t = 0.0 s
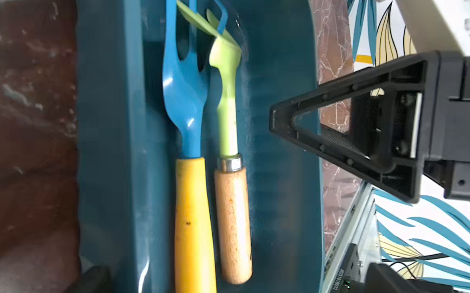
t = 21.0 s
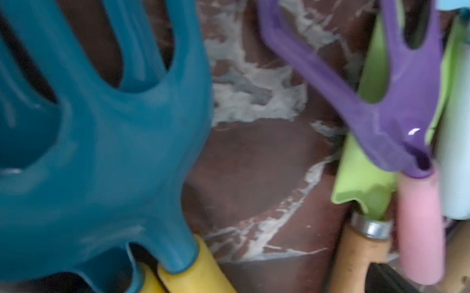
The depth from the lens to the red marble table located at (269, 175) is 11.6cm.
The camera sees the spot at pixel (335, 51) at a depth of 10.4cm.
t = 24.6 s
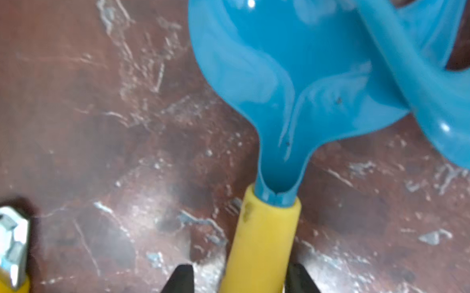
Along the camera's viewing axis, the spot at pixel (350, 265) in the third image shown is 9.9cm out.
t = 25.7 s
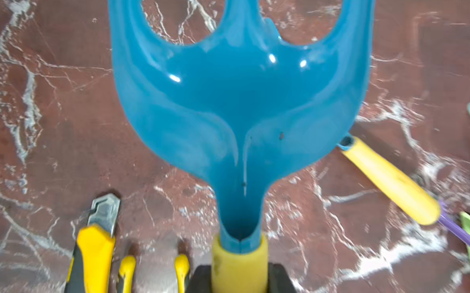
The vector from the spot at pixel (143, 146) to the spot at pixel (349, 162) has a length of 18.6cm.
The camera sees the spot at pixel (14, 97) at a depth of 21.1cm.
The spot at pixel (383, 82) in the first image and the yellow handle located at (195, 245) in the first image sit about 13.0cm from each other.
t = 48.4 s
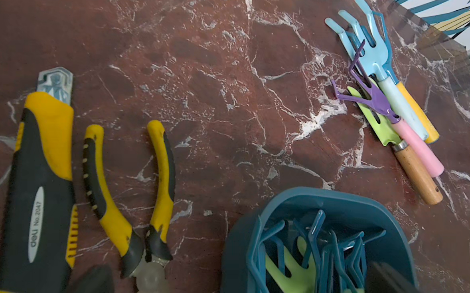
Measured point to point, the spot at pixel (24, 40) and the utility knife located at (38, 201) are 11.5cm apart.
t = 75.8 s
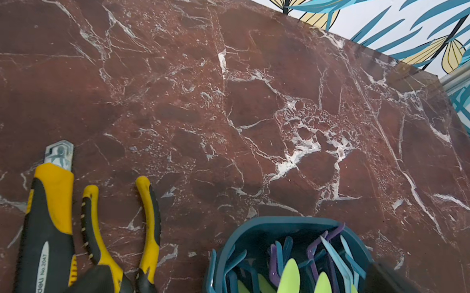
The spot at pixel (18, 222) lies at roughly 21.4cm from the camera.
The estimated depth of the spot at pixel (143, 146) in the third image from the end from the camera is 22.7cm.
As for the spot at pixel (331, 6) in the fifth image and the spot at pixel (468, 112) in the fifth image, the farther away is the spot at pixel (468, 112) in the fifth image.
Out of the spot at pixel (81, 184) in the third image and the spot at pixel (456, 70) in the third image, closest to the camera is the spot at pixel (456, 70) in the third image.
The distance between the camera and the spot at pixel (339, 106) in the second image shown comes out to 8.9cm.
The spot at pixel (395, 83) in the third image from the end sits 24.8cm from the camera.
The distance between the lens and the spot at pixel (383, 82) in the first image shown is 12.7cm.
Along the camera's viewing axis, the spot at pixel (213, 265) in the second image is 9.8cm out.
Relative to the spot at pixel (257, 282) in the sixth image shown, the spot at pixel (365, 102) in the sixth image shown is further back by 24.1cm.
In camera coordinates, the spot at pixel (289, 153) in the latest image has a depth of 36.5cm.
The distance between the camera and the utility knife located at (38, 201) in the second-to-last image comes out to 15.9cm.
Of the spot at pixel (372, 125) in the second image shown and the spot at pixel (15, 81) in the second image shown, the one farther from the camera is the spot at pixel (372, 125) in the second image shown.
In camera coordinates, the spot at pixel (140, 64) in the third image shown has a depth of 8.9cm.
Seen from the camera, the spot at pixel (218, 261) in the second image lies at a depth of 12.4cm.
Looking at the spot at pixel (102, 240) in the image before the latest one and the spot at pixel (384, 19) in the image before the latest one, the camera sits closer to the spot at pixel (102, 240) in the image before the latest one.
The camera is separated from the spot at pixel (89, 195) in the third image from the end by 22.6cm.
